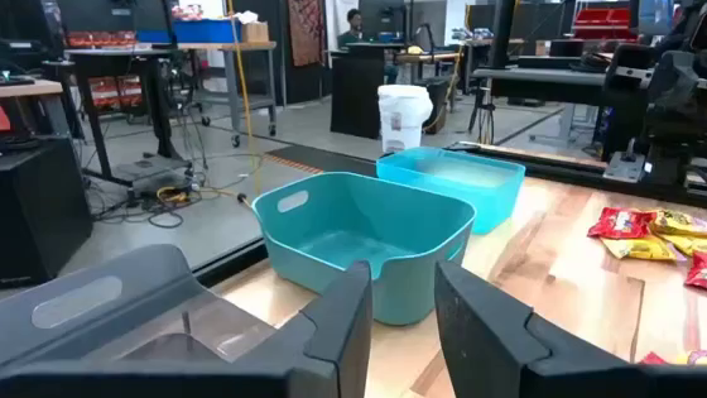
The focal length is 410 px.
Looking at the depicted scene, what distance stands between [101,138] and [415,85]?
2.936 m

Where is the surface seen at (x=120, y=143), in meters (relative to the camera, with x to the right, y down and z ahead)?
(-2.279, -0.543, 4.068)

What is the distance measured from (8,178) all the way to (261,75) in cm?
324.5

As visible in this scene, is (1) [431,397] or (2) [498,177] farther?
(2) [498,177]

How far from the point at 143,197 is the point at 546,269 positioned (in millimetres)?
3082

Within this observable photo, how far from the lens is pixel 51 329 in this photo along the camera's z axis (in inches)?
11.14

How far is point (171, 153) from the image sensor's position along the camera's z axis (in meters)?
3.570

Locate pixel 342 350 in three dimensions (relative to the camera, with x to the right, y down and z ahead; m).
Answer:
(-0.002, 0.023, 0.062)

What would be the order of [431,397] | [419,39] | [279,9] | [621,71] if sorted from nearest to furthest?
[431,397], [621,71], [419,39], [279,9]

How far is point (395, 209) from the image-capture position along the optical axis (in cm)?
46.6

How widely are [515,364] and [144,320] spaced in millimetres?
337

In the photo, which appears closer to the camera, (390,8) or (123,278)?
(123,278)

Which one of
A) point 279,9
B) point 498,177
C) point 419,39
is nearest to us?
point 498,177

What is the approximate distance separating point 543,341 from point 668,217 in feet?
1.885

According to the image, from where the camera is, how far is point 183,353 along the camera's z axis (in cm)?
32.5

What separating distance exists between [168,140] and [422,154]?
3343mm

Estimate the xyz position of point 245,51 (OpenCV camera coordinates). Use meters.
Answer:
(-1.145, -1.571, 4.405)

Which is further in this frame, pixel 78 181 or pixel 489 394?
pixel 78 181

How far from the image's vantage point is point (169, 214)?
9.014 ft

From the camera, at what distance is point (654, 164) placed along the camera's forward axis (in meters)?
0.616

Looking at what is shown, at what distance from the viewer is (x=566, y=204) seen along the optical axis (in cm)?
60.9

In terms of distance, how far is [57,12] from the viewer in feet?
8.689

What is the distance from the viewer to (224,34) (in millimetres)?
3539
